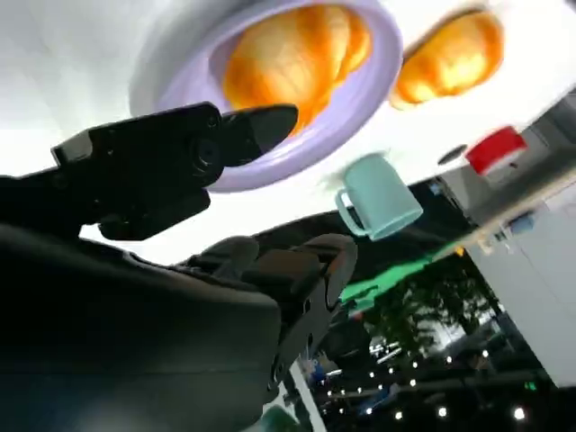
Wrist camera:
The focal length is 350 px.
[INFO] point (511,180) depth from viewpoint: 1.7 m
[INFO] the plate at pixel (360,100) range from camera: 0.3 m
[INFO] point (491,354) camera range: 4.5 m
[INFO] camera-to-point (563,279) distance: 1.8 m
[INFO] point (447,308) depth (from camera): 3.6 m
